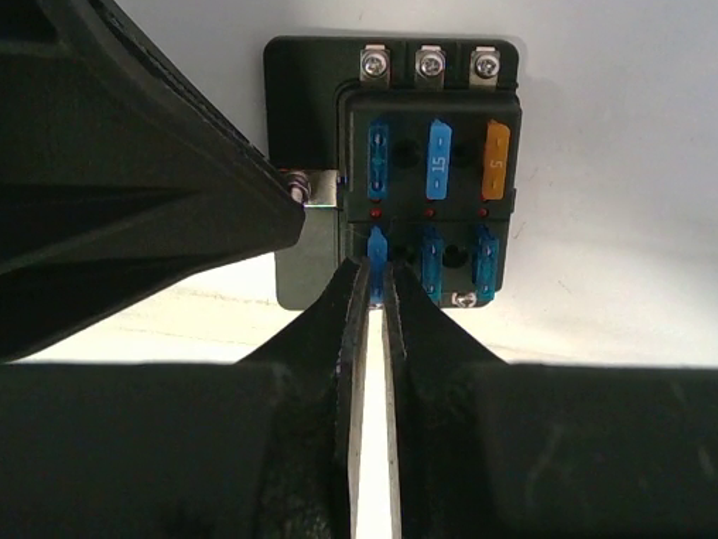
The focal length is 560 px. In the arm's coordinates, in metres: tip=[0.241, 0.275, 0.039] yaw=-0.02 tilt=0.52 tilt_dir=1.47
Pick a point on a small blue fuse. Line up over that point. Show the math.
Small blue fuse: pixel (376, 129)
Going straight down, the gripper lands at: (364, 247)
Gap right in the image ≈ 0.003 m
Gap up in the image ≈ 0.035 m
Image right, in the arm's axes = (cos(yaw), sin(yaw)) = (cos(-0.02), sin(-0.02)) = (1.000, -0.020)
Image up, in the arm's axes = (-sin(yaw), cos(yaw)) = (0.020, 1.000)
Move = gap right · image right + gap up · image up = 0.003 · (1.000, -0.020) + 0.035 · (0.020, 1.000) = (0.004, 0.035) m
Target = tip + move = (0.241, 0.275) + (0.004, 0.035) = (0.245, 0.310) m
Distance to move = √(0.004² + 0.035²) = 0.035 m
Lined up already (within 0.02 m)? 0.035 ≥ 0.02, so no
